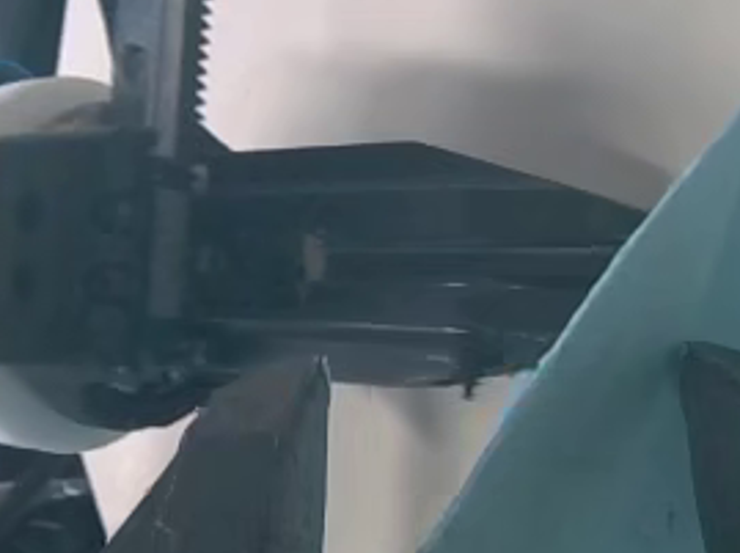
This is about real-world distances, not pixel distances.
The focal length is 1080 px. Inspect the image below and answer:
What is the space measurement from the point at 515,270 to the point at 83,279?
58 mm

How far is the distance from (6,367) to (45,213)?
2.3 centimetres

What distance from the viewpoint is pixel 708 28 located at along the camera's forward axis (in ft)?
0.48

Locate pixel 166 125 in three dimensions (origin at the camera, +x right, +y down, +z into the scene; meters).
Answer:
(-0.029, -0.021, 0.154)

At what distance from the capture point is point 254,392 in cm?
8.7

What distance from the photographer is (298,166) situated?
15.6 cm

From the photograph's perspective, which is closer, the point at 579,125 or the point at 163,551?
the point at 163,551

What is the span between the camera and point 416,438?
203 millimetres

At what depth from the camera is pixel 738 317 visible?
0.321 ft

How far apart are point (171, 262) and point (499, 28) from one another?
84mm

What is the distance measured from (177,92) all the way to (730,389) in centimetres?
9.6

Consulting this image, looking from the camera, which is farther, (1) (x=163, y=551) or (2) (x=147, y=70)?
(2) (x=147, y=70)

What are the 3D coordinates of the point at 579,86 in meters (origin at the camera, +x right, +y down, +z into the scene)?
(0.034, -0.031, 0.176)

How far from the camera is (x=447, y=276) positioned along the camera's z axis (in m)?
0.14

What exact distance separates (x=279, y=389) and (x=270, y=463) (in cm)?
1.2

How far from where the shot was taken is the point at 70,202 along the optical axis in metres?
0.15

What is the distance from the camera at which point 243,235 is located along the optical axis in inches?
6.15

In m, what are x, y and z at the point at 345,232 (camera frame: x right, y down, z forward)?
(-0.003, -0.006, 0.152)

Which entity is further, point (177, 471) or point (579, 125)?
point (579, 125)

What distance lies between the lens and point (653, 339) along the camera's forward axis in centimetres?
9.8

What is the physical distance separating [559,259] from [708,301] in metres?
0.04
